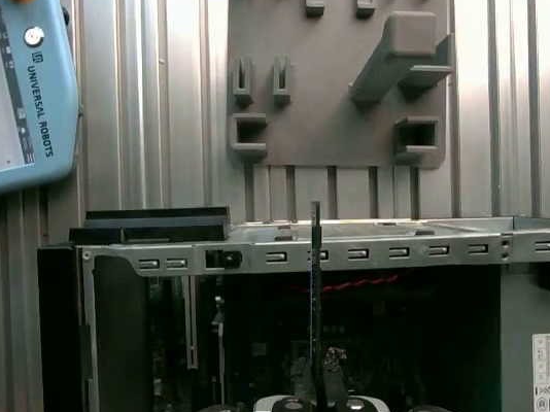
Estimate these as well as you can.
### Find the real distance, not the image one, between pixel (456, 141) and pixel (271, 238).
approx. 23.7 cm

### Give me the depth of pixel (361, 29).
approx. 37.8 cm

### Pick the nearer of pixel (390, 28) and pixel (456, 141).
pixel (390, 28)

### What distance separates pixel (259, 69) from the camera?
approx. 38.1 cm

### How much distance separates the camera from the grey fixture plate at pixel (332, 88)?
approx. 38.0 cm

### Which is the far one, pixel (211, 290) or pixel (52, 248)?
pixel (211, 290)

